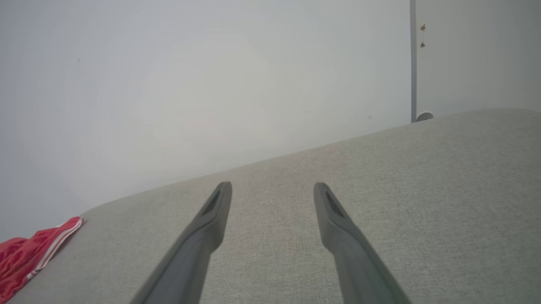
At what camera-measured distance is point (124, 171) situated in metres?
0.67

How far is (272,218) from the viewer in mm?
281

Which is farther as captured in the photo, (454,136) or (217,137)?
(217,137)

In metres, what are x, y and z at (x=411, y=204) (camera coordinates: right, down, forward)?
(0.157, 0.059, 0.226)

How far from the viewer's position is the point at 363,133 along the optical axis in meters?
0.55

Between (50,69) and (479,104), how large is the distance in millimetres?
1088

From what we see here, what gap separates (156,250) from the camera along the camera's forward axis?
313 millimetres

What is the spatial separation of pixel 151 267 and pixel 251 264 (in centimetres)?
15.5

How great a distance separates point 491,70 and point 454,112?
0.12 meters

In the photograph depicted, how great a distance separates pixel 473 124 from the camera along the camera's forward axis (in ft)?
1.00

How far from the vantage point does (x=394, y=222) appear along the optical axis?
21.6 cm

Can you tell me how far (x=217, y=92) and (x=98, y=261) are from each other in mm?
415

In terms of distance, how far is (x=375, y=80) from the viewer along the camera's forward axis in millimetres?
482

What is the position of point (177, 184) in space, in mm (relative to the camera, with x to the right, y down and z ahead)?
(-216, 78, 490)

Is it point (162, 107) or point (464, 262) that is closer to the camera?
point (464, 262)

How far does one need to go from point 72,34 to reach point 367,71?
2.239 ft

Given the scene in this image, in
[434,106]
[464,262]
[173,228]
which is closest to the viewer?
[464,262]

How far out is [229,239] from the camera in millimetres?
279

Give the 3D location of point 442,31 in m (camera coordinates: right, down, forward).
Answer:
(0.380, -0.263, 0.436)

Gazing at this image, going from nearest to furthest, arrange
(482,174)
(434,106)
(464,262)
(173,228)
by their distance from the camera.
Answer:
1. (464,262)
2. (482,174)
3. (173,228)
4. (434,106)

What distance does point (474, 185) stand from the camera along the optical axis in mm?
218

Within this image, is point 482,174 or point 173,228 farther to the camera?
point 173,228

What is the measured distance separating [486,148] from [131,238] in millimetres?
560
